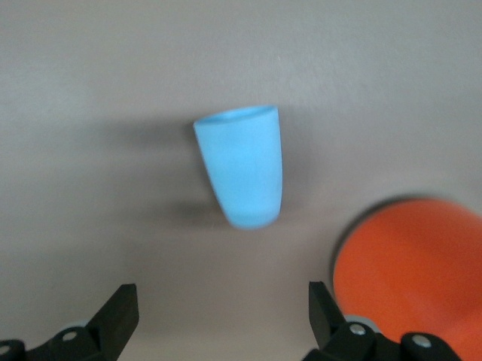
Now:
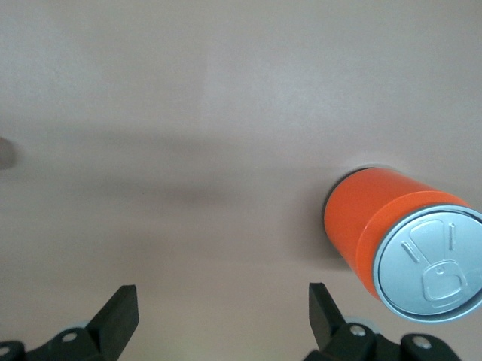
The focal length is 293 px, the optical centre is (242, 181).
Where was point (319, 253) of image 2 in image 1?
hidden
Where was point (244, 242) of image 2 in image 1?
[212, 340]
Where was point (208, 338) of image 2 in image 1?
out of view
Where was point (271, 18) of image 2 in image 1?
out of view
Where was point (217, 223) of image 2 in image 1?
[165, 319]
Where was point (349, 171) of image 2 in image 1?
[359, 215]
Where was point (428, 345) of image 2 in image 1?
on the gripper
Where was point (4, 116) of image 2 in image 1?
out of view
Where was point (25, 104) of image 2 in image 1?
out of view
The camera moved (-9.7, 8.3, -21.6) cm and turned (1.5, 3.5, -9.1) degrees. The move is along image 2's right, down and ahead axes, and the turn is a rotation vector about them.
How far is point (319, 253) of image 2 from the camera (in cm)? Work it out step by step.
In image 1: hidden, so can't triangulate
Estimated depth ≈ 58.3 cm
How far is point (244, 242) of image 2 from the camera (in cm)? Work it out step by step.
In image 1: (212, 340)
Lens distortion: small
Without the rotation = (212, 340) rotated by (-1.5, -3.5, 9.1) degrees = (167, 343)
Shift in y = 343 - 242 = 101 px
Pixels from centre = 343 - 181 = 162 px
Depth = (focal length × move down - pixels from centre × move ahead) / shift = (293 × 8.3 - 162 × (-21.6)) / 101 = (2431.9 - (-3499.2)) / 101 = 5931.1 / 101 = 58.7 cm
